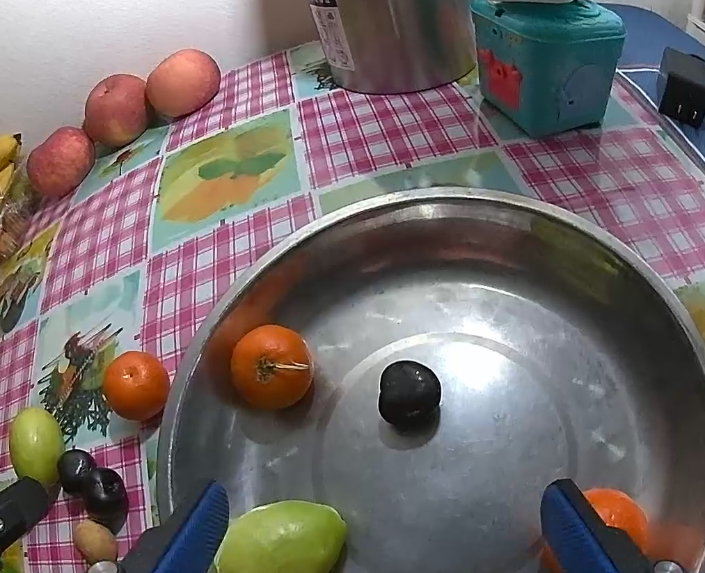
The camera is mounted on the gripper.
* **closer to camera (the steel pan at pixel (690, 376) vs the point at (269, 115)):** the steel pan at pixel (690, 376)
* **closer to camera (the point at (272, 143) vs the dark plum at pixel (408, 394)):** the dark plum at pixel (408, 394)
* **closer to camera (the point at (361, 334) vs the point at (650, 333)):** the point at (650, 333)
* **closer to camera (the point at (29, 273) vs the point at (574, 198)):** the point at (574, 198)
